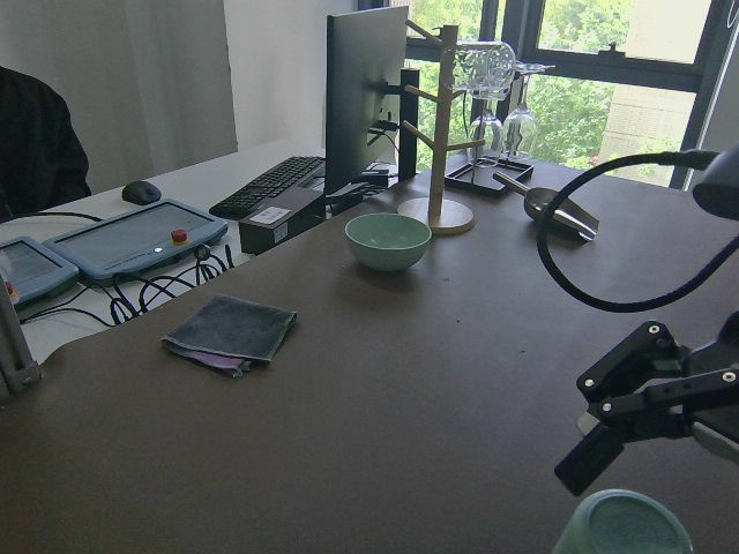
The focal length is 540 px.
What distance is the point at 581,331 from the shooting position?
726mm

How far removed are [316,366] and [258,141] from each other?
2.018 meters

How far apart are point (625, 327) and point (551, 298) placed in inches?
4.30

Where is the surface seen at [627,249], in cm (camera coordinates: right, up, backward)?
(46.0, 5.4, -96.0)

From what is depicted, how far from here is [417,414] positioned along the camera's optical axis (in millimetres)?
575

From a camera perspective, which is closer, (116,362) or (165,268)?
(116,362)

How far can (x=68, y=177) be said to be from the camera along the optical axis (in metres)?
1.549

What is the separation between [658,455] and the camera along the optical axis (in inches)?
21.06

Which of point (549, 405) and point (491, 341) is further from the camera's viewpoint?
point (491, 341)

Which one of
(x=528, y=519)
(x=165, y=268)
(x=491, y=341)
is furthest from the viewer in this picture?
(x=165, y=268)

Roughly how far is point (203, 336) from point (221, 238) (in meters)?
0.527

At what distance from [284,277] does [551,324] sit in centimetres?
39.9

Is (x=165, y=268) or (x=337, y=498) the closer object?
(x=337, y=498)

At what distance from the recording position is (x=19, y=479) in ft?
1.587

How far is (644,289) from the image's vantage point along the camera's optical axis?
0.836 meters

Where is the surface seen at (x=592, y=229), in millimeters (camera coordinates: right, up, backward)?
(425, 98, -1025)

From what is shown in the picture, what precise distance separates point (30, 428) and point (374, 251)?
0.478 meters

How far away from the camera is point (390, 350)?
67.6 centimetres

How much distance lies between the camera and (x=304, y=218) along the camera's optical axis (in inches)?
46.62

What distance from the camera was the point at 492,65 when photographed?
0.901m

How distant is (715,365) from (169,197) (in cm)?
135.4

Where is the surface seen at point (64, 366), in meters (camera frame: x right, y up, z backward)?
(-0.357, -0.101, -0.625)

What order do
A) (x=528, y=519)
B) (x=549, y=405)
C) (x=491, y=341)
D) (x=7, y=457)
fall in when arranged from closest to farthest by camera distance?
(x=528, y=519)
(x=7, y=457)
(x=549, y=405)
(x=491, y=341)
